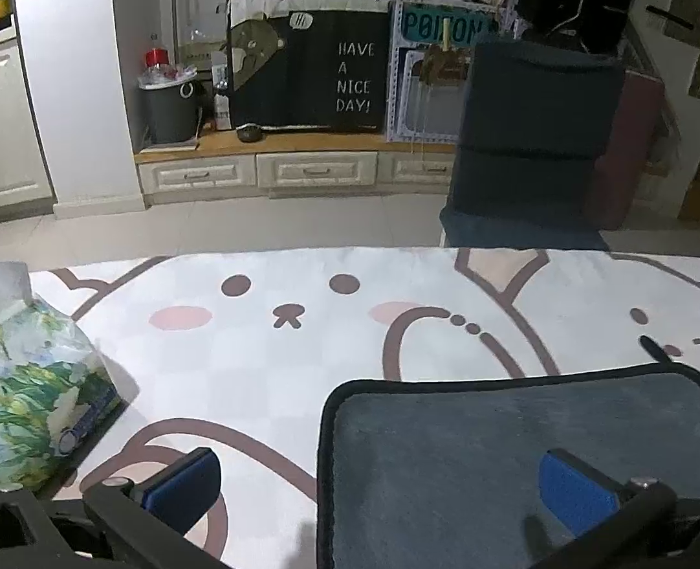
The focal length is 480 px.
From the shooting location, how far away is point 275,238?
1748mm

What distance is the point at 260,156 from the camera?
1851 millimetres

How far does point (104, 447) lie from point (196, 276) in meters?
0.170

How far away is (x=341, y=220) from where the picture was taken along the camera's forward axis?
1.848m

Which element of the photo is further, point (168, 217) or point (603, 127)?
point (168, 217)

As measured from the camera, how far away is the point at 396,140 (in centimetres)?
186.8

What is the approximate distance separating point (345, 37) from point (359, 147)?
17.54 inches

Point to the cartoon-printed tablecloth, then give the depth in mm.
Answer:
(265, 360), 325 mm

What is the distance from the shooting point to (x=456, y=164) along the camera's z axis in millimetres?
1045

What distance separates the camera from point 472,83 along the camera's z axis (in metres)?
0.891

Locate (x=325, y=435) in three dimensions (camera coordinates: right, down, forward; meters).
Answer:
(-0.014, 0.081, 0.250)

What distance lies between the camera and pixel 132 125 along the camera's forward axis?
5.692ft

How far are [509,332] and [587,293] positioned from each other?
10.4 cm

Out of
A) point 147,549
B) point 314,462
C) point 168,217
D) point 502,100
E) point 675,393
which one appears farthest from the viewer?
point 168,217

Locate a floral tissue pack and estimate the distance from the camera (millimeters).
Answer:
(0, 399), 203 millimeters

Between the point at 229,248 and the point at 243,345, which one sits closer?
the point at 243,345

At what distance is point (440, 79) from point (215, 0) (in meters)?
1.071

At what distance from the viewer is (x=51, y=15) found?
4.433ft

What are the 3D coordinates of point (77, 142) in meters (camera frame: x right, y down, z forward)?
(-1.123, -0.614, 1.711)
